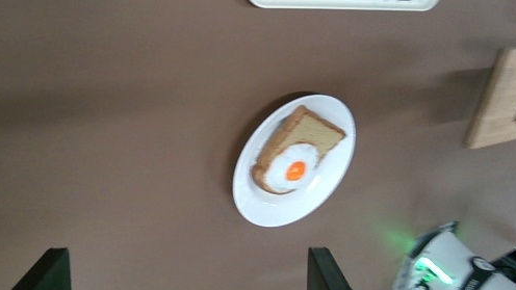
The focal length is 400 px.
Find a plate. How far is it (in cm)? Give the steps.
Pixel: (261, 208)
Edge pixels: (241, 214), (347, 108)
Apparent size = √((347 − 241)² + (214 − 108)²) = 150 px
Real size ≈ 22.5 cm
Depth = focal length × real size ÷ apparent size = 400 × 22.5 ÷ 150 = 60.0 cm
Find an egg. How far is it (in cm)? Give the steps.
Pixel: (289, 173)
Edge pixels: (273, 189), (314, 147)
Apparent size = √((314 − 273)² + (189 − 147)²) = 59 px
Real size ≈ 8.8 cm
Depth = focal length × real size ÷ apparent size = 400 × 8.8 ÷ 59 = 59.7 cm
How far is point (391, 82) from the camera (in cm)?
69.4
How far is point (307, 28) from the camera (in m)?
0.552
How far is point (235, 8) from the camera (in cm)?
48.4
